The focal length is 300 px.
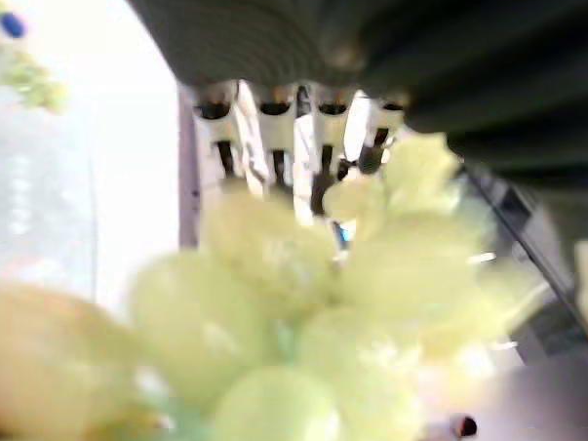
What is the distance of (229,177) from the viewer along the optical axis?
125 millimetres

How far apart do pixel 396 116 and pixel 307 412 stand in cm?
10.6

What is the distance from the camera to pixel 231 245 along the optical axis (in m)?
0.069

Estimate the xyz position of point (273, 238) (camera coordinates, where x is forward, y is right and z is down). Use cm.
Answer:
(6.8, -0.4, 0.4)

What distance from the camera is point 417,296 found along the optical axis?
0.061 meters

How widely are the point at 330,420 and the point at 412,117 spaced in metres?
0.083

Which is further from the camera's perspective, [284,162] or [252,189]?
[284,162]

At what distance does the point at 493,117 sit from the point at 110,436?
13.9cm

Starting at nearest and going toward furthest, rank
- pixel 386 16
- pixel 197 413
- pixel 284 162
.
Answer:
pixel 386 16 → pixel 197 413 → pixel 284 162

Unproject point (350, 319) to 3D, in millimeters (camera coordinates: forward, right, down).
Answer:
(59, 11, 20)

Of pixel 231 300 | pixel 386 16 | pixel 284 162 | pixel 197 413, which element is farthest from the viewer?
pixel 284 162

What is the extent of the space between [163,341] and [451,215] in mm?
89

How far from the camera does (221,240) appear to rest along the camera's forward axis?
70 mm

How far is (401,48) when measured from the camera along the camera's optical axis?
1.92 inches

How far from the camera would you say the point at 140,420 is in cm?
9.0

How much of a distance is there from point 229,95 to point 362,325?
68 millimetres

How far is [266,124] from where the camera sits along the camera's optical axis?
0.410 feet

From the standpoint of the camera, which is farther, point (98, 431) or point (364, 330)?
point (98, 431)

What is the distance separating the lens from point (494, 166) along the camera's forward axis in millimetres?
86

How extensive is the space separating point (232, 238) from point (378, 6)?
0.161 feet

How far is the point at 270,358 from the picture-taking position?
6.1cm

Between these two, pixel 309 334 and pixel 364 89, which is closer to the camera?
pixel 309 334

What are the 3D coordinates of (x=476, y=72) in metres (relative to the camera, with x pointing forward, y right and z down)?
(0.065, 0.038, -0.030)
